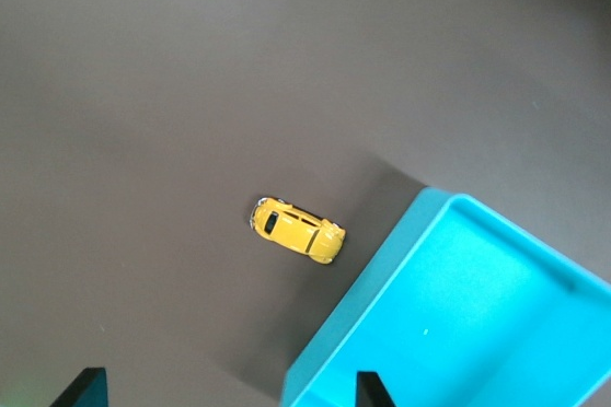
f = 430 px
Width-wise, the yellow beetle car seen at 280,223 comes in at 4cm.
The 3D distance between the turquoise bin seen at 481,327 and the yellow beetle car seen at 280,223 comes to 28cm.
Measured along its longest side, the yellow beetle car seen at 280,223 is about 11cm.
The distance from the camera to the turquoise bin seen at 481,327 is 51cm.
